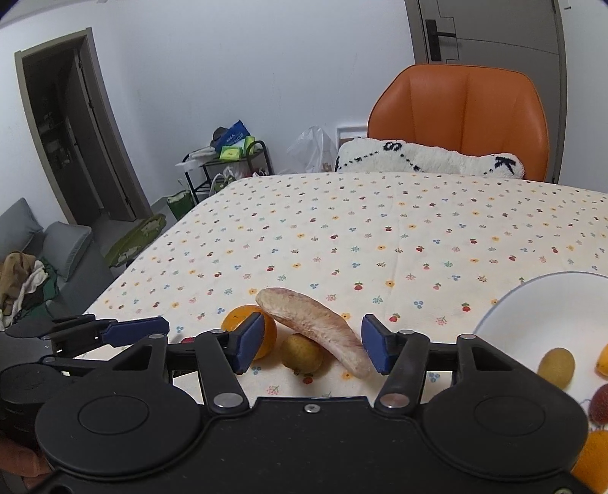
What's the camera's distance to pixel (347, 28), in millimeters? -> Roughly 1175 millimeters.
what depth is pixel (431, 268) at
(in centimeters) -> Roughly 22.6 centimeters.
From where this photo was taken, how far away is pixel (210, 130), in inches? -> Roughly 73.9 inches.
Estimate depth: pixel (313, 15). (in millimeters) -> Roughly 1170 millimeters.
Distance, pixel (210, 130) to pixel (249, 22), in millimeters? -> Roughly 858 millimeters.
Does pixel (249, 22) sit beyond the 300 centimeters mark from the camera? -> No.
